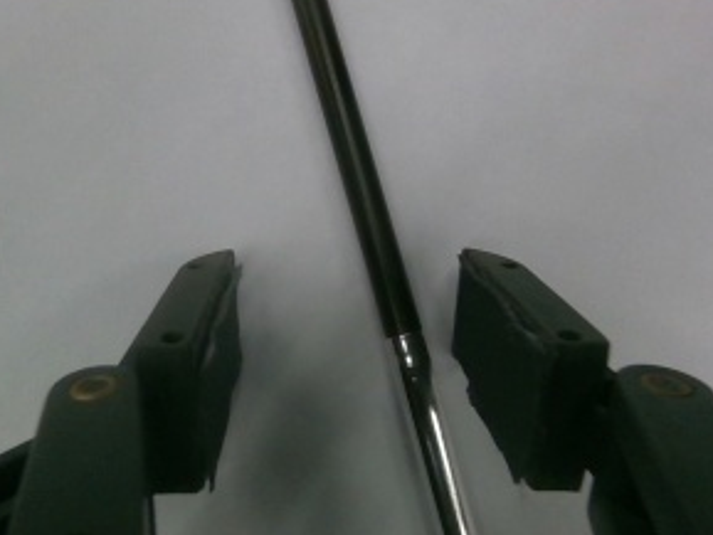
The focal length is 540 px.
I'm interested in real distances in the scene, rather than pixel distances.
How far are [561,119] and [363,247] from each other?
0.052 meters

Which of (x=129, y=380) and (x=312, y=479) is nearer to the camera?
(x=129, y=380)

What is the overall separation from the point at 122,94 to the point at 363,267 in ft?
0.207

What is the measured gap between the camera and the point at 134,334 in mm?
105

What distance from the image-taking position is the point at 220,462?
10.6 centimetres

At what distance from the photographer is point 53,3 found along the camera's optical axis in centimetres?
10.8

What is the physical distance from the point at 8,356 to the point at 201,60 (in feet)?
0.241

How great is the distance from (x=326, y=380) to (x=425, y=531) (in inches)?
1.41

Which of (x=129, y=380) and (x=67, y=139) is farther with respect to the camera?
(x=67, y=139)

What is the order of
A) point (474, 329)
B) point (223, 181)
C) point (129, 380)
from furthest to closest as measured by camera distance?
point (223, 181) > point (474, 329) > point (129, 380)

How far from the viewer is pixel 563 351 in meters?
0.071

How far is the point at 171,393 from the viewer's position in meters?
0.066

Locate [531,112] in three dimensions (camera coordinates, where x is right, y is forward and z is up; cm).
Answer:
(3.8, 12.1, 3.4)

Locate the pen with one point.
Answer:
(363, 186)

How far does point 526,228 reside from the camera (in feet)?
0.389

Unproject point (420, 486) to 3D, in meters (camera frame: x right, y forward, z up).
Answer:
(0.013, 0.111, -0.044)

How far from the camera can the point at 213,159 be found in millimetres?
110

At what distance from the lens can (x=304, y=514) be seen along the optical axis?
0.107 m
